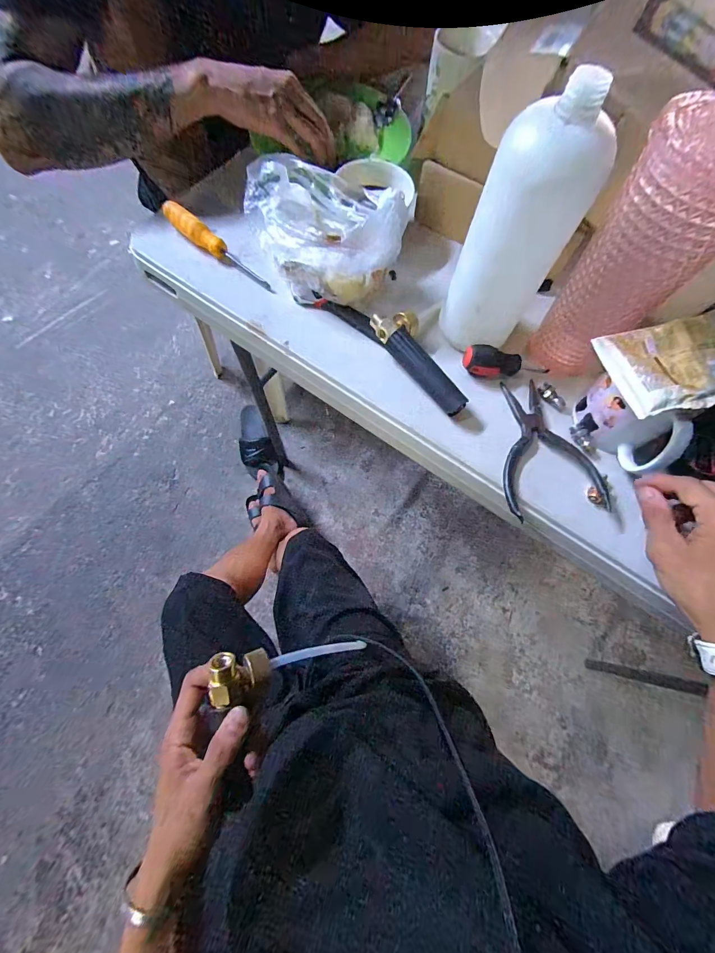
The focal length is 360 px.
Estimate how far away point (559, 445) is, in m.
0.362
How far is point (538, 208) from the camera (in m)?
0.292
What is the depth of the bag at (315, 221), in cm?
40.3
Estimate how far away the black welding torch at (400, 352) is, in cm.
39.7
